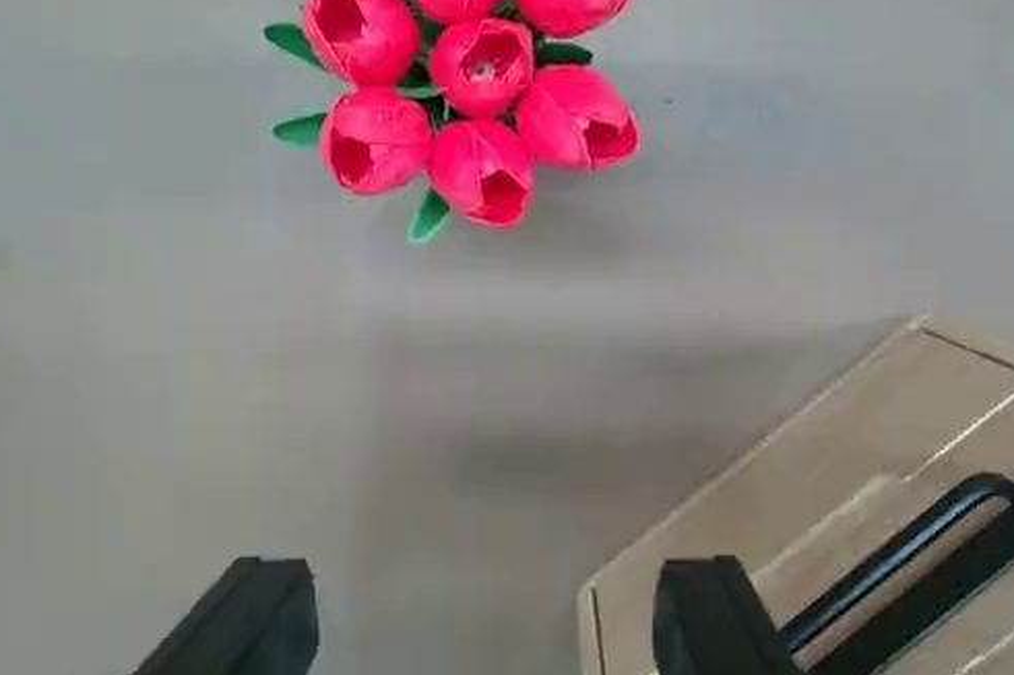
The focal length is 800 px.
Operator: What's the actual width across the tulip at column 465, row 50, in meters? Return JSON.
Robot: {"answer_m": 0.033}
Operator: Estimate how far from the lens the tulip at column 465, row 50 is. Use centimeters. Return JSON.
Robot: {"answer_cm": 23.9}
